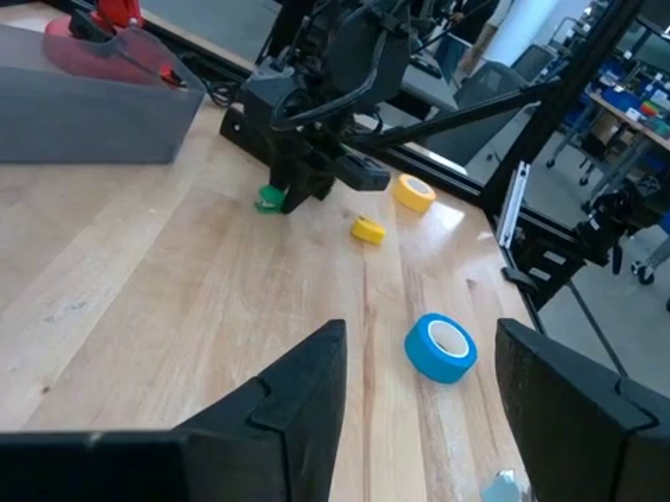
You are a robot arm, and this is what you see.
For this photo, is the spot at <63, 287> or the spot at <133, 88> closer to the camera?
(1) the spot at <133, 88>
(2) the spot at <63, 287>
(2) the spot at <63, 287>

100 cm — is the spot at <232, 82> closer than that to the camera?
(1) No
(2) Yes
(2) Yes

Next: depth of the spot at <411, 200> minus depth of the spot at <258, 451>.
(1) 21 cm
(2) 99 cm
(3) 35 cm
(4) 59 cm
(4) 59 cm

